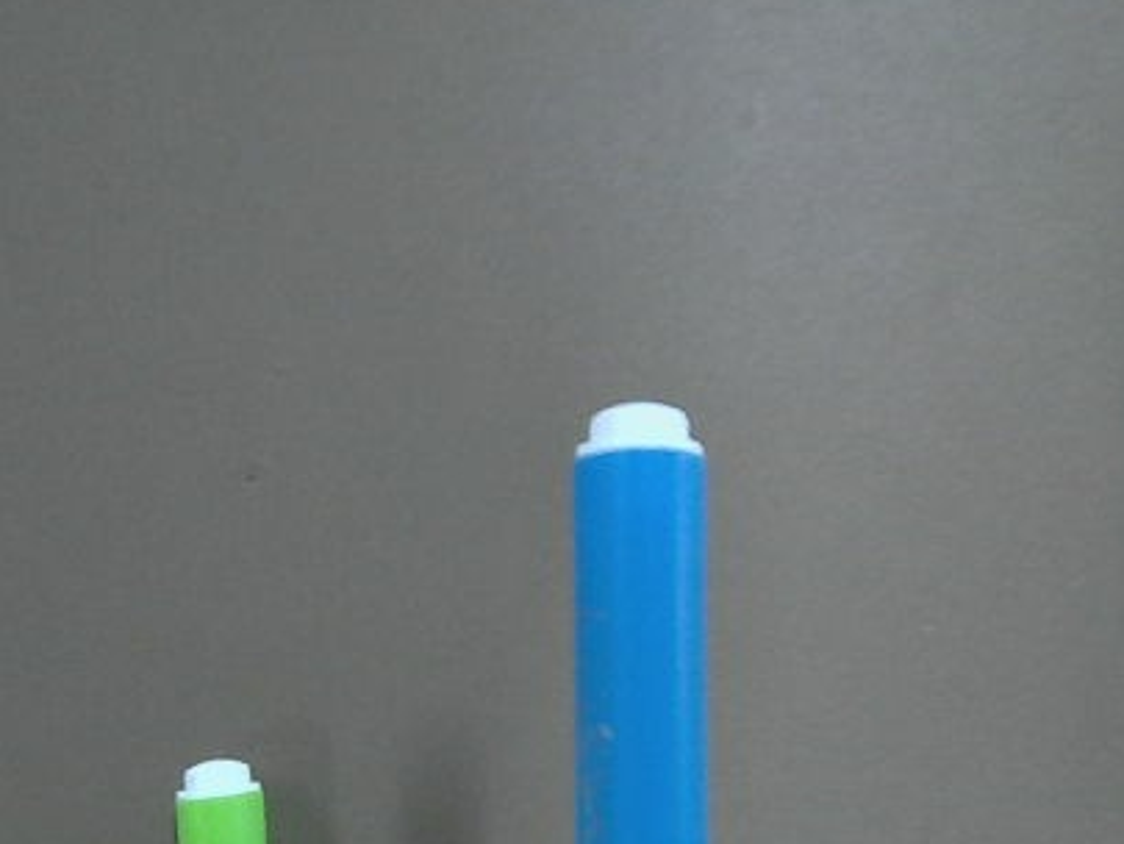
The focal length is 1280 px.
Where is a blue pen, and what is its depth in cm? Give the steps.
Position in the image: (636, 467)
Opposite edges: (579, 816), (707, 815)
Size in pixels = √((707 - 579)² + (816 - 815)²) = 128 px
Actual size ≈ 1.4 cm
Depth = focal length · actual size / size in pixels = 1280 · 1.4 / 128 = 14.0 cm
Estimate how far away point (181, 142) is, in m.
0.260
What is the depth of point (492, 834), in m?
0.244
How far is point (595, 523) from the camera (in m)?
0.141
